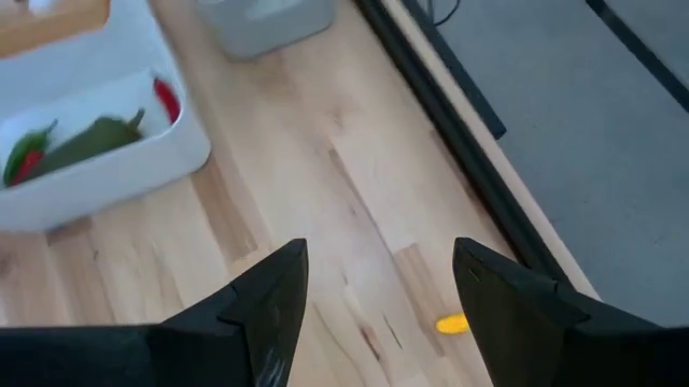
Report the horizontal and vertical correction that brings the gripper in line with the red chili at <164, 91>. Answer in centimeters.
19.0 cm left and 3.3 cm up
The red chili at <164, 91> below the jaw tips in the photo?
no
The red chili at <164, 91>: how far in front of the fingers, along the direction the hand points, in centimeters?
25.2 cm
